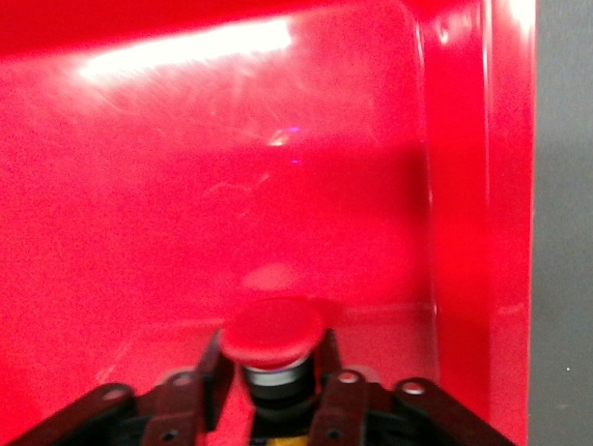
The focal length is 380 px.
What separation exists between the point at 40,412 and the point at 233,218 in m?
0.14

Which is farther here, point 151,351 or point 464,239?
point 151,351

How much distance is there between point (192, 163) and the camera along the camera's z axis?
0.488 feet

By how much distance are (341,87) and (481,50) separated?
0.05 metres

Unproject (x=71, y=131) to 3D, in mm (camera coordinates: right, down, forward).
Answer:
(-88, -36, 146)

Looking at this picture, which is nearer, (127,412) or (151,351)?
(127,412)

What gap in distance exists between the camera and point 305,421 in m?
0.13

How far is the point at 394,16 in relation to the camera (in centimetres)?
13.2

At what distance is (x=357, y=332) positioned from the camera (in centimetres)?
16.7

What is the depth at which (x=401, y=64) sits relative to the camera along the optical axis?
0.447ft

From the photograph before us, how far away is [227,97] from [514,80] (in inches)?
3.91

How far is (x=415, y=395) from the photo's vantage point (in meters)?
0.10

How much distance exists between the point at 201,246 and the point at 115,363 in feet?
0.24

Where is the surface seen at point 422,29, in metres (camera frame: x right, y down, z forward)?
(0.045, -0.069, 0.133)

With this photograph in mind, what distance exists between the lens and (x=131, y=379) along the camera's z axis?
177mm

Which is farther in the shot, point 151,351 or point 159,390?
point 151,351

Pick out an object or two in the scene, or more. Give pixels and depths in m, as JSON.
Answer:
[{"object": "red-capped button", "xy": [272, 331], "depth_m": 0.130}, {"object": "tray floor", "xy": [228, 183], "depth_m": 0.151}]

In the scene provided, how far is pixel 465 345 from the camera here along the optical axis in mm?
157
